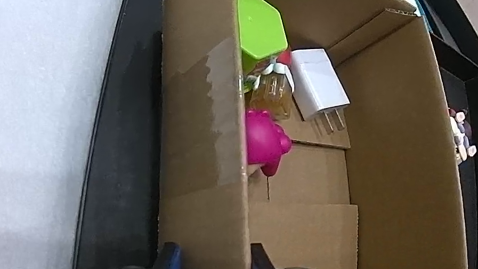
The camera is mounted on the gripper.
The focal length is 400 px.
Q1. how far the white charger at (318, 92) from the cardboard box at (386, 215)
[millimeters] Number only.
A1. 97

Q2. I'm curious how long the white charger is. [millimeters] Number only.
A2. 66

